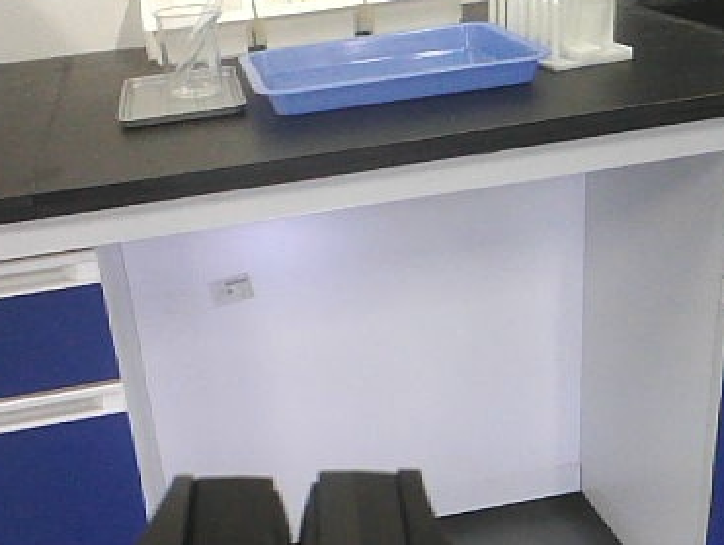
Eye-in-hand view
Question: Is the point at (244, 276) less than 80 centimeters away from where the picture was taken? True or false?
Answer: False

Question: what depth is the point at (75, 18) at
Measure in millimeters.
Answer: 1511 millimeters

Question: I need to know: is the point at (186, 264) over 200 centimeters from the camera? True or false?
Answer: False

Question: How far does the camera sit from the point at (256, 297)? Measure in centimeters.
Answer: 134.8 centimeters

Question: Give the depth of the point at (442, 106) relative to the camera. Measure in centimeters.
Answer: 101.9 centimeters

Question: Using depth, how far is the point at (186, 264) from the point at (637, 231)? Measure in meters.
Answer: 0.597 meters

